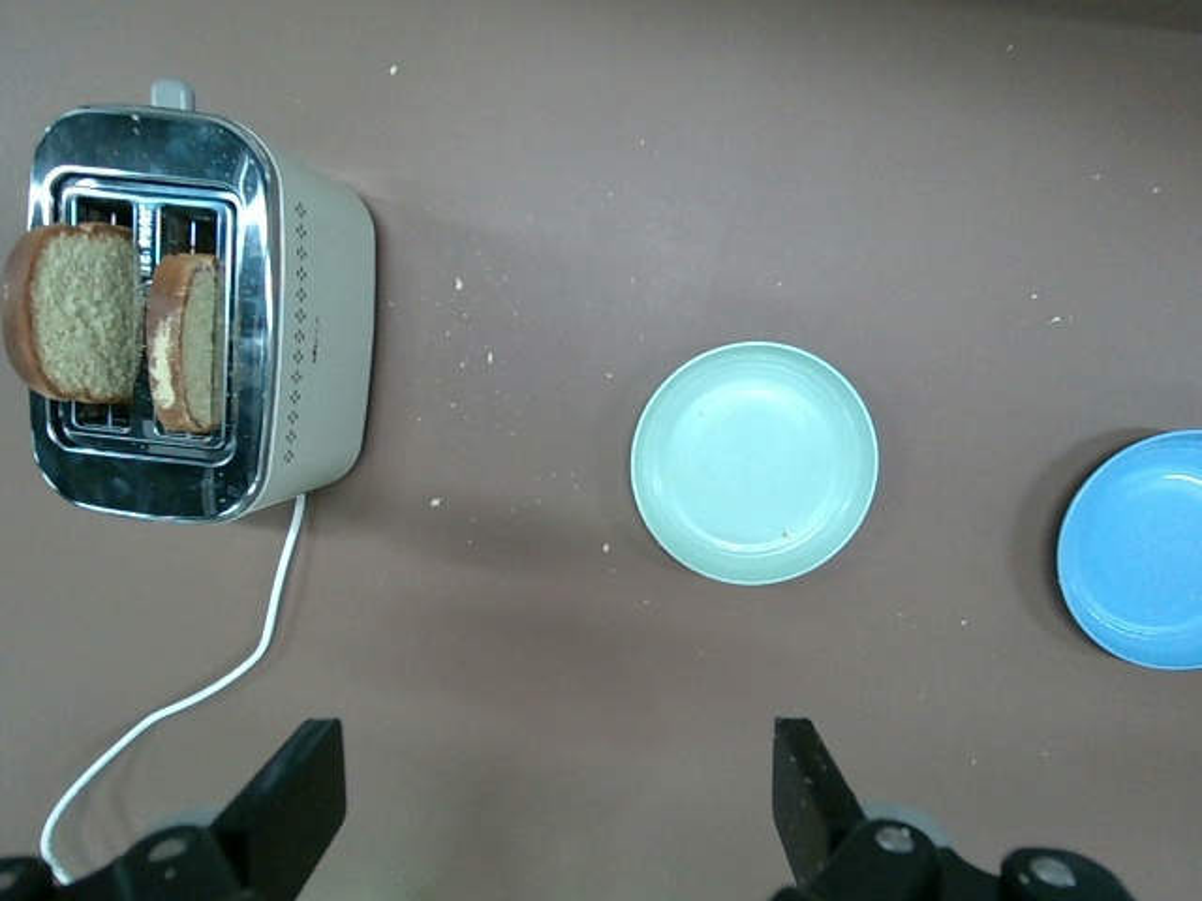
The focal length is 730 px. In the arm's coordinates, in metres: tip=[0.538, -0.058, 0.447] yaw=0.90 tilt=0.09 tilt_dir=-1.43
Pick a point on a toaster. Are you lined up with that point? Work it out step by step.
Toaster: pixel (190, 179)
Going straight down, the gripper lands at: (629, 449)
Error right in the image: about -0.247 m
Error up in the image: about 0.186 m
Image right, in the arm's axes = (cos(yaw), sin(yaw)) = (cos(0.90), sin(0.90)) = (0.622, 0.783)
Image up, in the arm's axes = (-sin(yaw), cos(yaw)) = (-0.783, 0.622)
Move = error right * image right + error up * image up = -0.247 * (0.622, 0.783) + 0.186 * (-0.783, 0.622) = (-0.299, -0.078) m
New position = tip + move = (0.538, -0.058) + (-0.299, -0.078) = (0.239, -0.136) m
Length of the move = sqrt((-0.299)^2 + (-0.078)^2) = 0.309 m
Lined up (within 0.02 m)? 0.309 >= 0.02, so no
